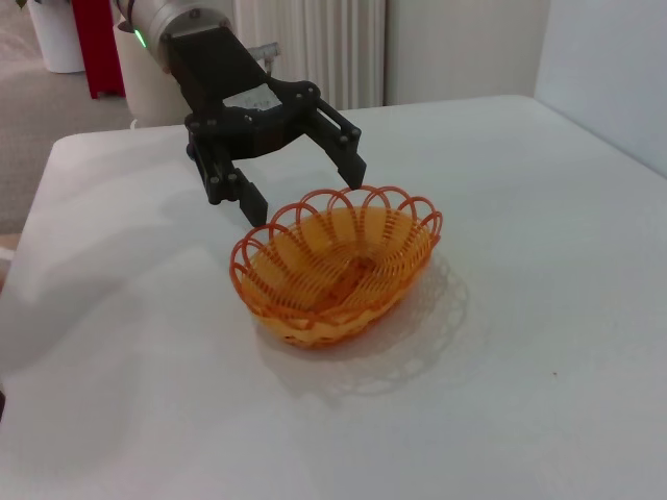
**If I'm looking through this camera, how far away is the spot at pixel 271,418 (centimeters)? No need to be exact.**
Approx. 35 centimeters.

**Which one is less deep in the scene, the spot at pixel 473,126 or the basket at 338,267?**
The basket at 338,267.

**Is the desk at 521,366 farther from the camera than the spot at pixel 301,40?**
Nope.

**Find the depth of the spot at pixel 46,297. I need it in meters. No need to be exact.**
Approx. 0.46 meters.

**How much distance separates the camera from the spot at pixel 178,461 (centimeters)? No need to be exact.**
Approx. 33 centimeters.

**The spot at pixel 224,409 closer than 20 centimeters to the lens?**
Nope.

